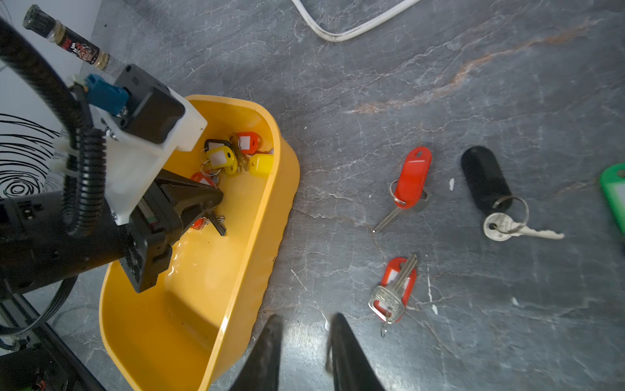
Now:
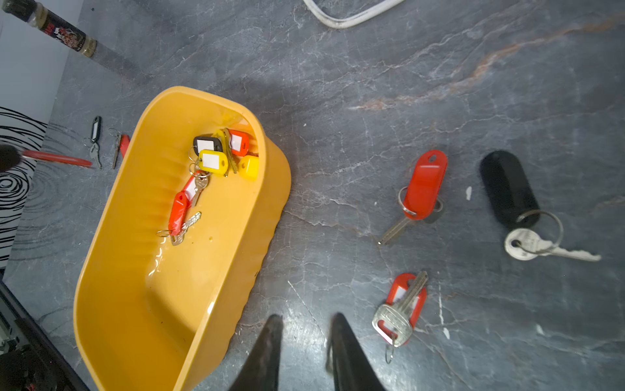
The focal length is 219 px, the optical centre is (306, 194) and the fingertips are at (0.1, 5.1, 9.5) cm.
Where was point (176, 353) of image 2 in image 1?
[201, 349]
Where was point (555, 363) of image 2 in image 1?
[528, 330]
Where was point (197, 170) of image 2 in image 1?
[206, 170]
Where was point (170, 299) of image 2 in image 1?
[189, 298]
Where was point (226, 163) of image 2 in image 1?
[236, 162]
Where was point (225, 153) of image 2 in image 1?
[234, 153]
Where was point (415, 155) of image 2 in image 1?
[404, 152]
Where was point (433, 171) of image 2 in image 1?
[419, 165]
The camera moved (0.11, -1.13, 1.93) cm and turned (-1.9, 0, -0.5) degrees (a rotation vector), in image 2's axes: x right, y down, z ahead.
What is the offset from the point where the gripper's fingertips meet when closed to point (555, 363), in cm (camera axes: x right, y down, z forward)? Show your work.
Match in image 1: (528, 330)
Lens distortion: small
With the camera's turn undone = (528, 330) rotated by (1.9, 0, 0.5) degrees = (522, 322)
Shift in y = 322 - 363 = -41 px
Pixels from centre = 322 - 194 = 128 px
Depth = (focal length × move down - pixels from centre × move ahead) / shift = (219 × (-1.13) - 128 × 1.93) / (-41) = (-247.47 - 247.04) / (-41) = -494.51 / (-41) = 12.1 cm
Right of the camera ≈ 13.8 cm
Down from the camera ≈ 8.8 cm
Offset = (right, down, depth) - fingertips = (13.8, 8.8, 12.1) - (0.1, 5.1, 9.5) = (13.7, 3.7, 2.6) cm
Between the fingers? no
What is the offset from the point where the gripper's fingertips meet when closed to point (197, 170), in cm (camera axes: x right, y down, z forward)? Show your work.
Match in image 1: (206, 170)
Lens distortion: small
With the camera's turn undone = (206, 170) rotated by (1.9, 0, 0.5) degrees = (206, 162)
Shift in x = 206 - 197 = 9 px, too small to triangulate
Estimated depth ≈ 25.0 cm
Right of the camera ≈ -12.4 cm
Down from the camera ≈ -2.5 cm
Offset = (right, down, depth) - fingertips = (-12.4, -2.5, 25.0) - (0.1, 5.1, 9.5) = (-12.5, -7.6, 15.5) cm
Between the fingers? no
